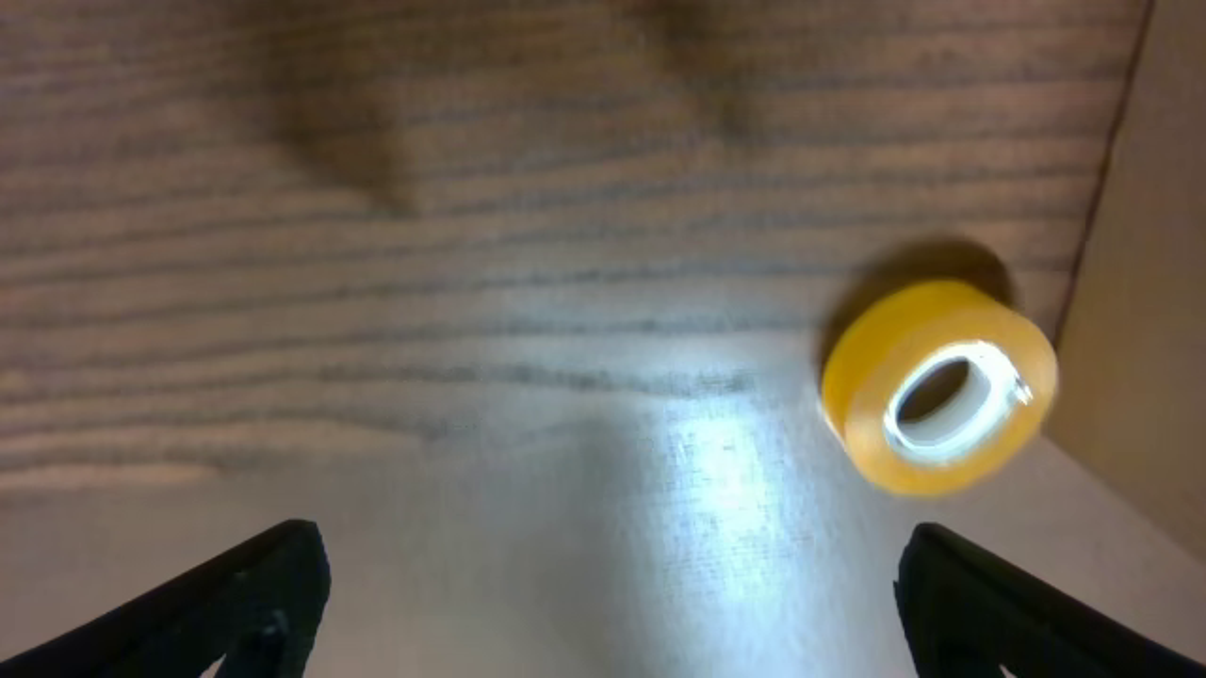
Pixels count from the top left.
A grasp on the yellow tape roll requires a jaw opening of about 5.3 cm.
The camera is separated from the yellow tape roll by 14.8 cm.
